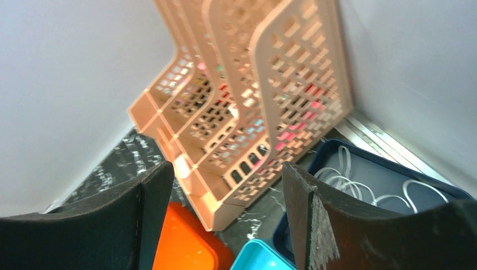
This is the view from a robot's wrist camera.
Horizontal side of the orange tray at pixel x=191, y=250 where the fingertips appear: right
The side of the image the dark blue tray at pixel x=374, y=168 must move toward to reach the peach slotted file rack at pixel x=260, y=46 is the left.
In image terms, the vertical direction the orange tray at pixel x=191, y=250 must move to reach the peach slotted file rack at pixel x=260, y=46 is up.
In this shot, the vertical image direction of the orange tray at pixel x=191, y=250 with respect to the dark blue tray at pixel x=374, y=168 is down.
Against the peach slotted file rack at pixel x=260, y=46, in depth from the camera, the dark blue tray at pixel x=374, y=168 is farther.
